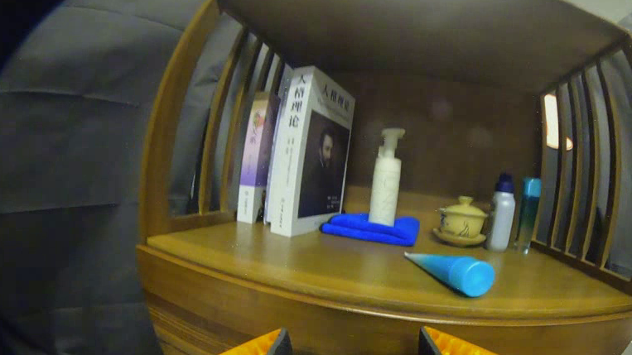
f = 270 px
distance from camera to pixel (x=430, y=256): 24 centimeters
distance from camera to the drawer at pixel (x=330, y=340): 17 centimeters
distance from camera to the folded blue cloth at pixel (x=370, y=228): 38 centimeters
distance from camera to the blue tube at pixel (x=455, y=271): 18 centimeters
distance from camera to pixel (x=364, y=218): 44 centimeters
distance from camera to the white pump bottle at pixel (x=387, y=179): 44 centimeters
